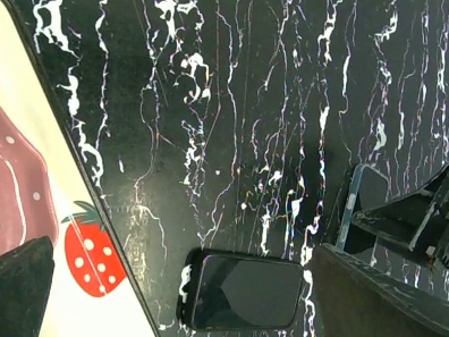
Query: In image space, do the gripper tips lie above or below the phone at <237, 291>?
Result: Above.
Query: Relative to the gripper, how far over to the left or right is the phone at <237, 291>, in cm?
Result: Right 4.8 cm.
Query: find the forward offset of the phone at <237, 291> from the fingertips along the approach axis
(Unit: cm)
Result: 12.6 cm.
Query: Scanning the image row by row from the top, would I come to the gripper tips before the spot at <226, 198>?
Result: No.
